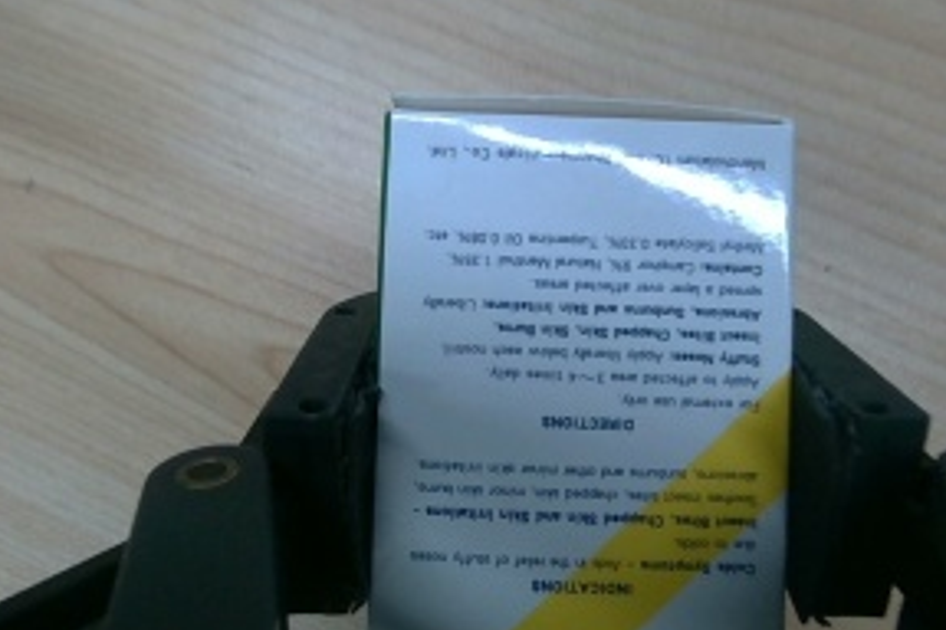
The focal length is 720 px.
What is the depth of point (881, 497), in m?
0.071
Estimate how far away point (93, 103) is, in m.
0.151
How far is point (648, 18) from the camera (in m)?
0.155
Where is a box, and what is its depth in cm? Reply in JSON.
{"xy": [579, 470], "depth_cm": 8.1}
